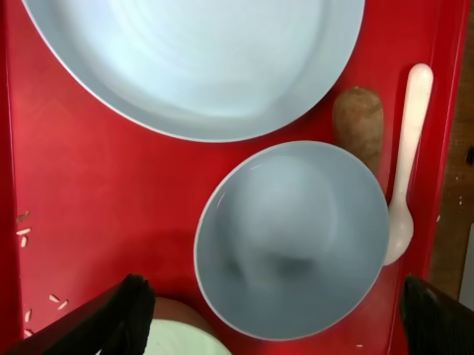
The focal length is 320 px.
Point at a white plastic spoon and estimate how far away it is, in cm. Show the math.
Position in the image: (420, 75)
Opposite edges: (395, 261), (421, 64)
Size in the image = √((421 - 395)² + (261 - 64)²) = 199 px
True size ≈ 15.3 cm
Depth = focal length · true size / size in the image = 320 · 15.3 / 199 = 24.6 cm
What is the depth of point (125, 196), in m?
0.20
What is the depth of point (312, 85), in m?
0.20
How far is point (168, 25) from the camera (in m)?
0.18
